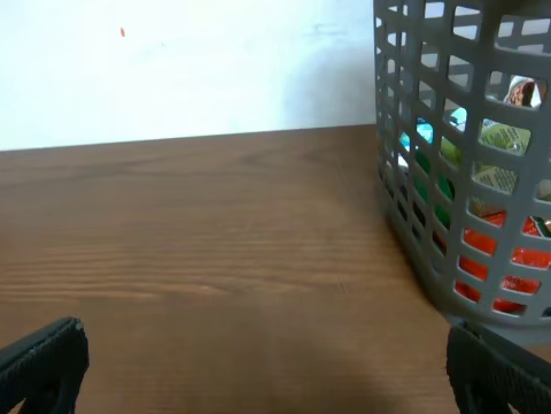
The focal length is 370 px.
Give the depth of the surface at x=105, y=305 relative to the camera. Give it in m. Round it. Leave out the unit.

0.32

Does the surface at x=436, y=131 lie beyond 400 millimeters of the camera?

no

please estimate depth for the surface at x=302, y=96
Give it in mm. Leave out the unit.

590

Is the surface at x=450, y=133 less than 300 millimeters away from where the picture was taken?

yes

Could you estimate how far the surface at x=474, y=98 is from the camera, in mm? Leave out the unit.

179

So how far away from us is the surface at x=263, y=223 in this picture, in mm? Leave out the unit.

409

